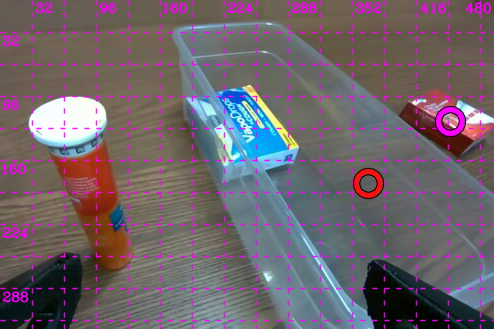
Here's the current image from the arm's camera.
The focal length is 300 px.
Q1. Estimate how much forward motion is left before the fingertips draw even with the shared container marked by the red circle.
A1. 7.0 inches from the fingertips.

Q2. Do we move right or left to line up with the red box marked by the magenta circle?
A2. Hmm, right.

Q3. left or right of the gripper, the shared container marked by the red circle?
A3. Hmm, right.

